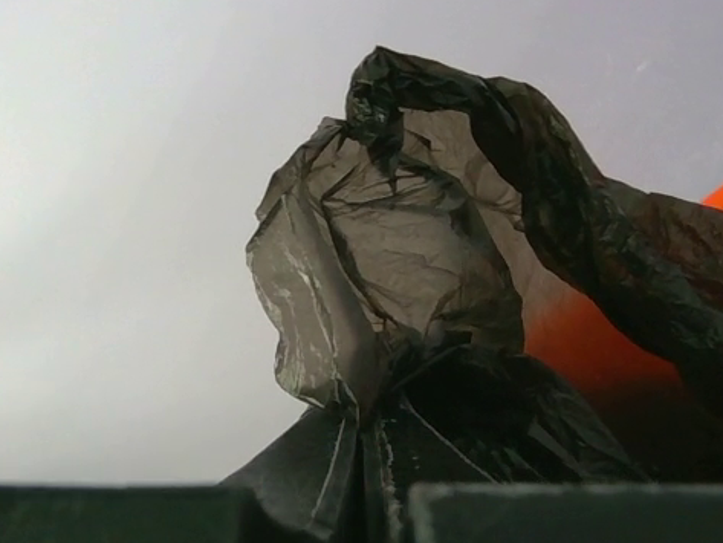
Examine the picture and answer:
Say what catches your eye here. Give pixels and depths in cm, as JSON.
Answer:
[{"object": "bag", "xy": [401, 268], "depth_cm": 12.8}]

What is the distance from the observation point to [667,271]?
16.7cm

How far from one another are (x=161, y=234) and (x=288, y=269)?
2.108ft

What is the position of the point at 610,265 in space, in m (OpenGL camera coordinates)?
(0.063, 0.001, -0.167)

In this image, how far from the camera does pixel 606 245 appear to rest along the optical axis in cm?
16.7

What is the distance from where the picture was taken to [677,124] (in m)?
0.706

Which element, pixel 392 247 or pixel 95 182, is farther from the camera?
pixel 95 182

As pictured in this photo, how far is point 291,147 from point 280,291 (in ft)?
1.958

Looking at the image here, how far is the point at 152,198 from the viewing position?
2.361 feet

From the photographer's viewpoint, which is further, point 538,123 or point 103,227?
point 103,227

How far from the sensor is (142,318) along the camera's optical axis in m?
0.763

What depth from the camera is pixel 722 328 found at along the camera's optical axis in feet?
0.550

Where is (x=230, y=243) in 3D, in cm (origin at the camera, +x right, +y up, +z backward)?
(-14.6, 3.0, -73.8)

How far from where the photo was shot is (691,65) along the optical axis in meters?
0.688

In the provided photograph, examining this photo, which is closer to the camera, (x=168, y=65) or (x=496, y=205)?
(x=496, y=205)

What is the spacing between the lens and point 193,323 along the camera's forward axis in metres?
0.767

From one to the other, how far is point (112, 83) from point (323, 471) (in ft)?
2.247

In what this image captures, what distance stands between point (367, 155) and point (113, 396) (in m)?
0.746
